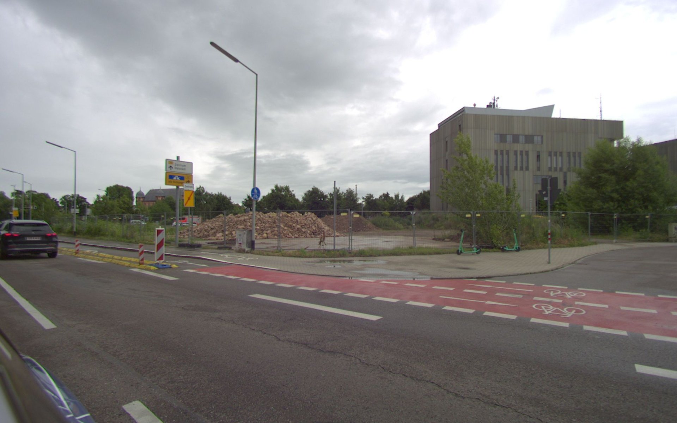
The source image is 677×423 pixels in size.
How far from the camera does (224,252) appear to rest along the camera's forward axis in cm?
1662

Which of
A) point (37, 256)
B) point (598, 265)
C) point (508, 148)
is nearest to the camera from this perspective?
point (598, 265)

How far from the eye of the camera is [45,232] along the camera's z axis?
13677 mm

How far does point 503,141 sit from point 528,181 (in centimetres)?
985

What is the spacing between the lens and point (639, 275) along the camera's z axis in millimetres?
10099

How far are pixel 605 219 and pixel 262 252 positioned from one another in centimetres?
2928

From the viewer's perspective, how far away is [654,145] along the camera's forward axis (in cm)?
2862

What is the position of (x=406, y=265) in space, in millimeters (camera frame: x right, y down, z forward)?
(2565, 1909, 12384)

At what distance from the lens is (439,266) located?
40.6 ft

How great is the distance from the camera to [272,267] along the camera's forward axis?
39.6 ft

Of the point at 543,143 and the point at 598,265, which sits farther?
the point at 543,143

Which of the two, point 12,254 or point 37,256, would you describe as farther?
point 37,256

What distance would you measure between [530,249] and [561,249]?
1.60m

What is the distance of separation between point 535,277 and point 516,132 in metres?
76.5

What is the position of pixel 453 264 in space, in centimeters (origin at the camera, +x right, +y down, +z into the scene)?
(447, 194, 1301)

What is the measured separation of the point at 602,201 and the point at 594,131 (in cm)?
6266

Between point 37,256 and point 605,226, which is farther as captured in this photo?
point 605,226

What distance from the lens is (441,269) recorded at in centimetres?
1181

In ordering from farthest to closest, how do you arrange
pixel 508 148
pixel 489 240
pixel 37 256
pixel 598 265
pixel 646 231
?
pixel 508 148, pixel 646 231, pixel 489 240, pixel 37 256, pixel 598 265

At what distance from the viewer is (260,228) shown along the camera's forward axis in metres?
30.0

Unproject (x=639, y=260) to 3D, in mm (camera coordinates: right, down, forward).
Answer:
(11840, 1896, 13594)

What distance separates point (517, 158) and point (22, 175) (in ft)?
292

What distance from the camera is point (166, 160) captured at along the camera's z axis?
21952mm
